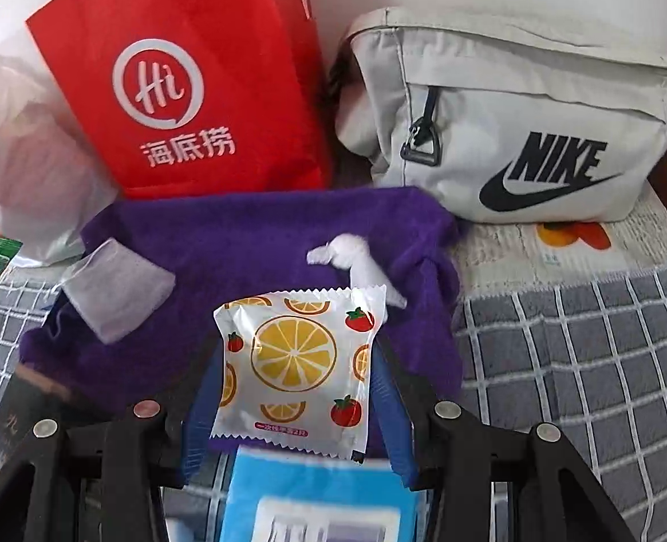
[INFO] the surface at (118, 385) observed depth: 23.3 centimeters
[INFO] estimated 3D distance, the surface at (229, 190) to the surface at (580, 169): 31.5 centimeters
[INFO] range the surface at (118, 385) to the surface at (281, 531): 18.5 centimeters
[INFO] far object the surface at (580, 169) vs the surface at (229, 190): the surface at (229, 190)
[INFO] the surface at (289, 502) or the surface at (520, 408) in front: the surface at (289, 502)
